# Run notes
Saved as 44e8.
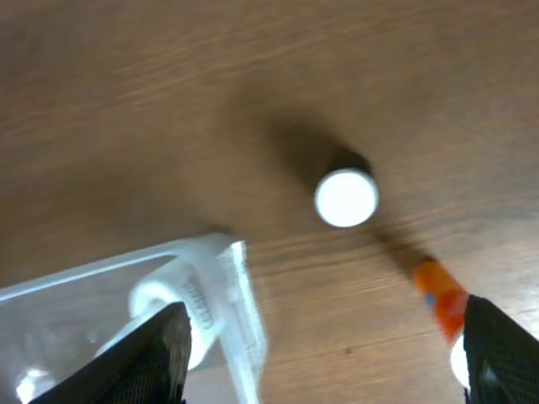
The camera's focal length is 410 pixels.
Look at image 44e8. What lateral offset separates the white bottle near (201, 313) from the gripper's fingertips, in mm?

About 67 mm to the left.

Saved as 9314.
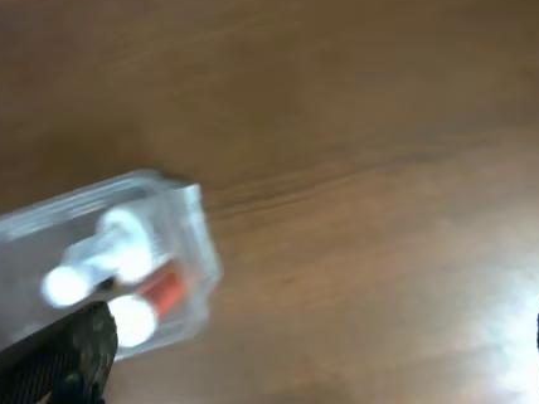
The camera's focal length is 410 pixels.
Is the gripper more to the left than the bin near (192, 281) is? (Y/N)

N

